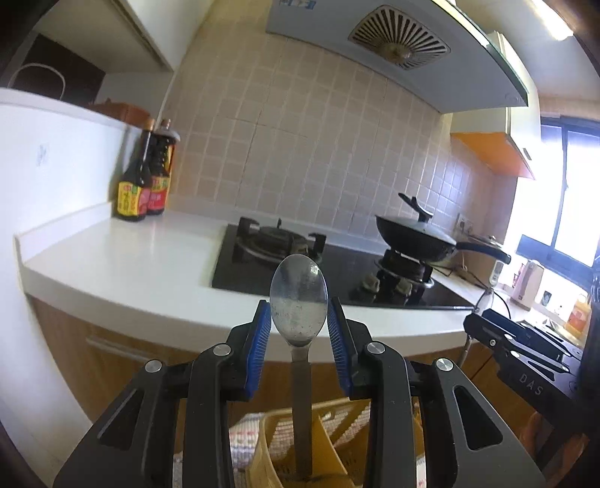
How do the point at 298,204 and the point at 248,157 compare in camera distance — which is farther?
the point at 298,204

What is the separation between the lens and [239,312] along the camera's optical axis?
28.2 cm

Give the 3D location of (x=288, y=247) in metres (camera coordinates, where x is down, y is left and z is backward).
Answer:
(-0.003, 0.027, -0.526)

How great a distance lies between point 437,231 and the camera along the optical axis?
591 millimetres

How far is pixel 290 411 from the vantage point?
0.129 meters

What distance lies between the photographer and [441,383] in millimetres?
53

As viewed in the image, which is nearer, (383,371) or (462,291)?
(383,371)

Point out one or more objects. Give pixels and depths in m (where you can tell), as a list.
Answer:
- steel spoon [299,289]: 0.119 m
- yellow divided basket [270,443]

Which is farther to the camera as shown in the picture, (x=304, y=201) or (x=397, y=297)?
(x=304, y=201)

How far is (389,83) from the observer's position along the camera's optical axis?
2.403 ft

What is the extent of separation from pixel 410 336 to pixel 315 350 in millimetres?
169

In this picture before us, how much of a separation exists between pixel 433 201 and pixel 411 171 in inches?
8.12

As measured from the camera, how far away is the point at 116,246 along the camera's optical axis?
0.328 m

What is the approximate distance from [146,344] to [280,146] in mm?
709

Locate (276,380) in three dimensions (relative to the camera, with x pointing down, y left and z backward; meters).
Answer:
(0.183, 0.033, -0.286)

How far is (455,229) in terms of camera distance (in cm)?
104.9

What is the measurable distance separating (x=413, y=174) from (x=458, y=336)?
736 millimetres

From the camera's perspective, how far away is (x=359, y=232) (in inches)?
36.06
